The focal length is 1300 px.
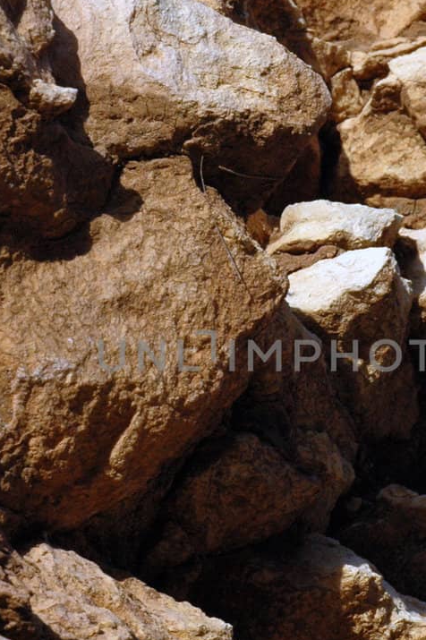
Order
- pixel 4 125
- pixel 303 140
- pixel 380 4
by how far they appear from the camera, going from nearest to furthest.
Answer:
1. pixel 4 125
2. pixel 303 140
3. pixel 380 4

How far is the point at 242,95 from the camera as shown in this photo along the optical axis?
421cm

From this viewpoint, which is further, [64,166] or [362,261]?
[362,261]

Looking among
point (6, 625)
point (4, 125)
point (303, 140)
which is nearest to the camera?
point (6, 625)

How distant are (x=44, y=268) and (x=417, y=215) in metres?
2.67

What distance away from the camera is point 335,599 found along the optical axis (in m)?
4.05

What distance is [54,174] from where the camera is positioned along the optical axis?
12.2 ft

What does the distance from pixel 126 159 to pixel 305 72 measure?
0.75m

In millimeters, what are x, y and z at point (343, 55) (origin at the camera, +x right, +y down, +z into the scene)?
(632, -1279, 6289)

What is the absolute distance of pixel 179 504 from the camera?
156 inches

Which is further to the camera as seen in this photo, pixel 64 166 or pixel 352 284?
pixel 352 284

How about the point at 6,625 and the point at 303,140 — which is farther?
the point at 303,140

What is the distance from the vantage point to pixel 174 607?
145 inches

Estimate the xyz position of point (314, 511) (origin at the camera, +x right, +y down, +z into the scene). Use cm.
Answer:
(34, 65, 437)

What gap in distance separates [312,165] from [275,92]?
1.65m

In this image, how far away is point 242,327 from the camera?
379 centimetres

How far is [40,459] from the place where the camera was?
139 inches

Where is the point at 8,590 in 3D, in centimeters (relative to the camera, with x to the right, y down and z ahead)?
(-48, 64, 309)

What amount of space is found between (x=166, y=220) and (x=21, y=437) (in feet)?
2.65

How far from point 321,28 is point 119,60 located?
2655 millimetres

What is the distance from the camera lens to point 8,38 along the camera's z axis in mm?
3684

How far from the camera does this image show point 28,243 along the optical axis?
3.74 metres

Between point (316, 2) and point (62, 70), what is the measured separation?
2.84 meters
